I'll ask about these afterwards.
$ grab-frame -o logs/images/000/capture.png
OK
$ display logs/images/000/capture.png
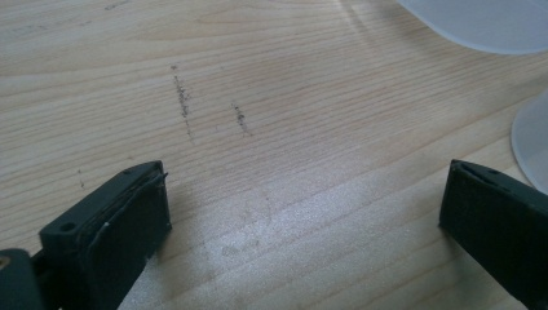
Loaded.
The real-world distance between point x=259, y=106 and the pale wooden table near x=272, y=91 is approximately ten millimetres.
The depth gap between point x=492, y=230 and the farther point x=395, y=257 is twenty-three millimetres.
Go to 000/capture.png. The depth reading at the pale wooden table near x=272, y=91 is one hundred twenty-three millimetres.
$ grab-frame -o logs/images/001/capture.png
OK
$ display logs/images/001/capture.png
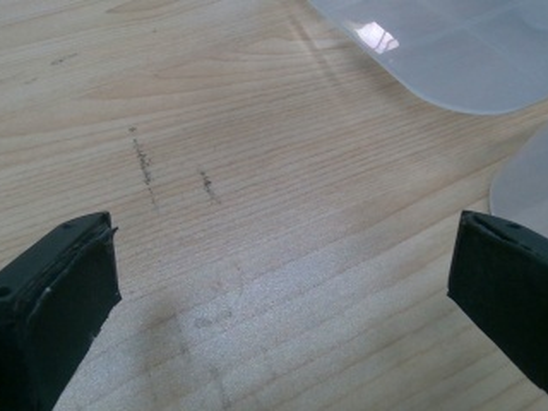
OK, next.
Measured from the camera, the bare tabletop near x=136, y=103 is one hundred fifty-nine millimetres away.
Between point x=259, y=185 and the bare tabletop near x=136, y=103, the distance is sixty-eight millimetres.
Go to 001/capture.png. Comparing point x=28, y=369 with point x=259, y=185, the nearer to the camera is point x=28, y=369.
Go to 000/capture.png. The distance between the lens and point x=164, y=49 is one hundred thirty-three millimetres.
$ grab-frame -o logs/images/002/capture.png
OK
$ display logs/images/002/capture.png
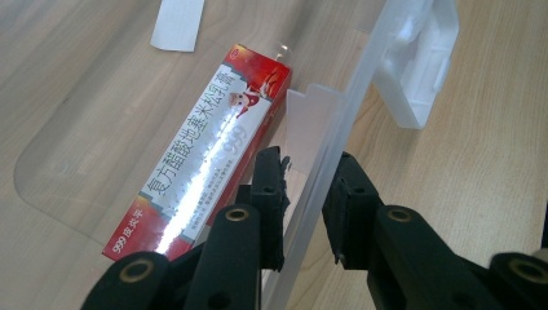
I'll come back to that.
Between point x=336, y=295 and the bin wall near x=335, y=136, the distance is one hundred fifteen millimetres.
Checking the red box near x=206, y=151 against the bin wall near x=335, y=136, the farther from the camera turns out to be the red box.
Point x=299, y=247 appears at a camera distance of eighty-one millimetres.
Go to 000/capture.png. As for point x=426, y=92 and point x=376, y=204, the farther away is point x=426, y=92.
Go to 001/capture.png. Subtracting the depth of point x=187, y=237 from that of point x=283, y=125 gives twenty-seven millimetres.
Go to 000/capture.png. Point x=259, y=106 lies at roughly one hundred nineteen millimetres from the camera.
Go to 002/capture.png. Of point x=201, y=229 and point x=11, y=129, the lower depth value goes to point x=201, y=229.
